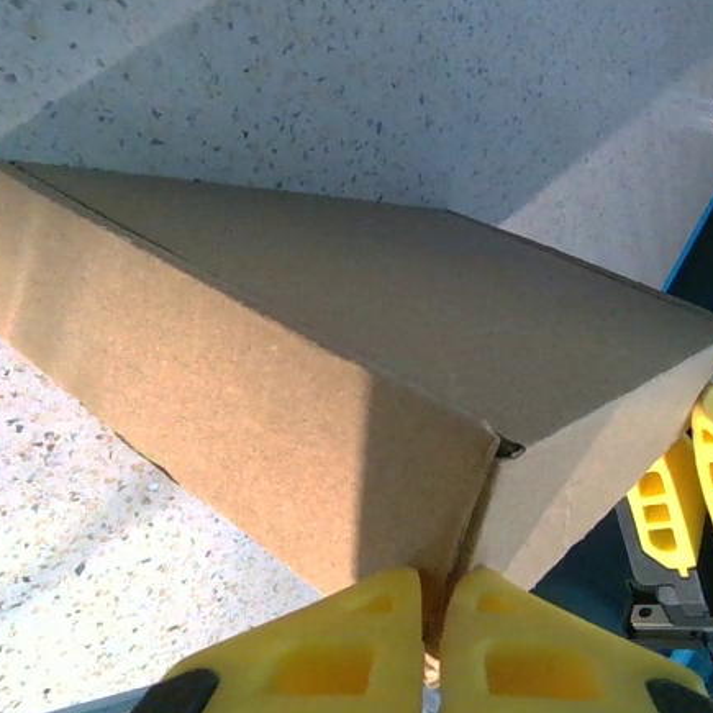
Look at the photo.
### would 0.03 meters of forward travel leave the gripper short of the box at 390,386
No.

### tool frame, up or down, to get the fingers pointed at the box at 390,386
Up.

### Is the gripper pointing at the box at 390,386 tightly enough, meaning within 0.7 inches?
No.

